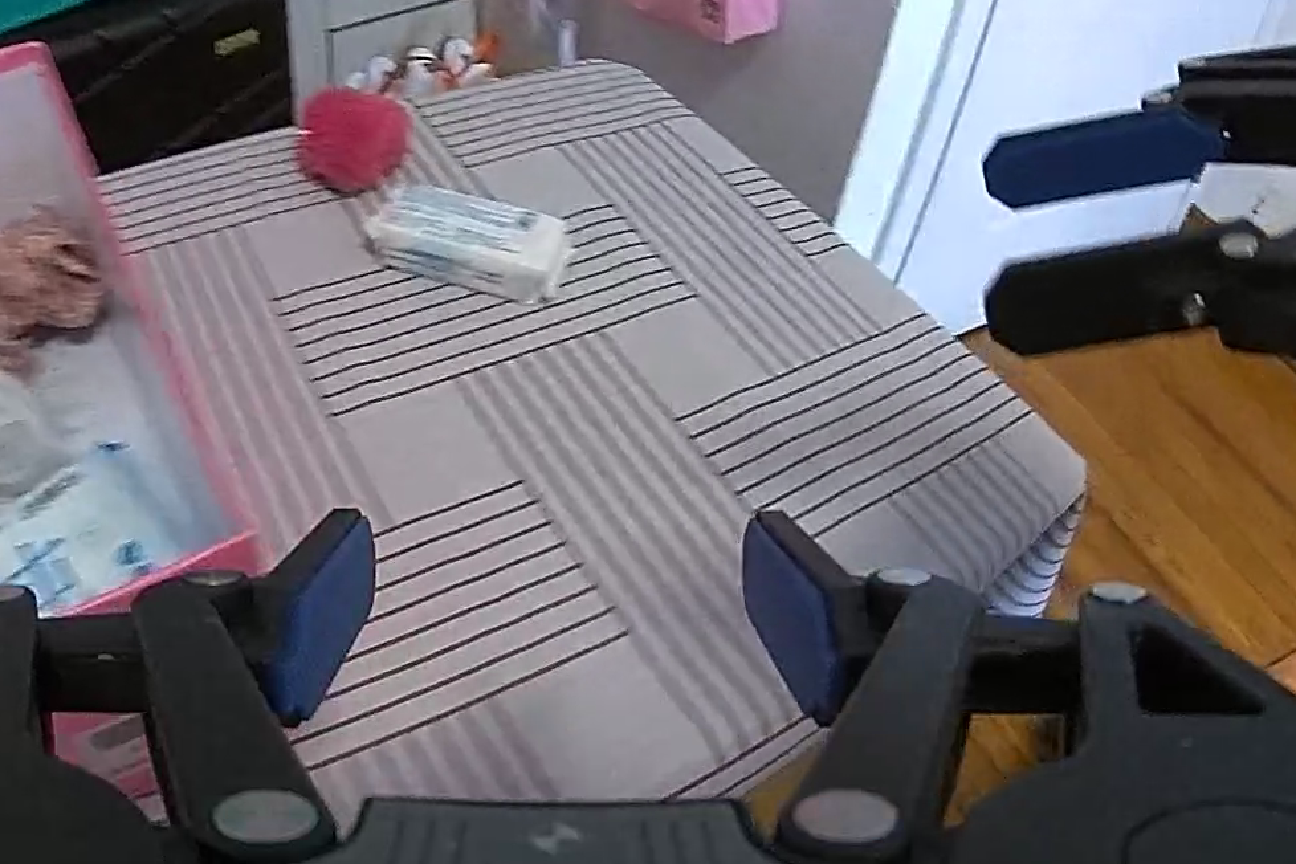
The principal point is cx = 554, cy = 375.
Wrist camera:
Could you estimate the x, y, z coordinates of the red pompom relative to the camera? I'd like them in millimetres, and the axes are x right, y down, z forward. (-97, -82, 488)
